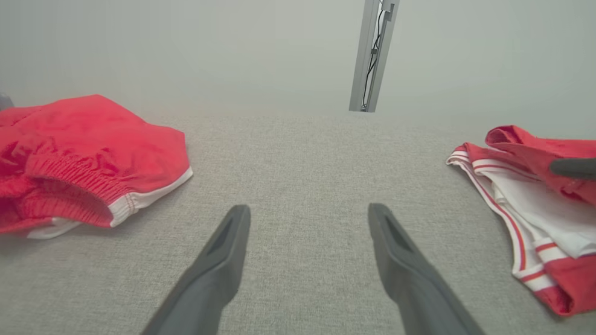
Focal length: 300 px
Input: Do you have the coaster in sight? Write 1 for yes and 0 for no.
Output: 0
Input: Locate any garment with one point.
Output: x=579, y=270
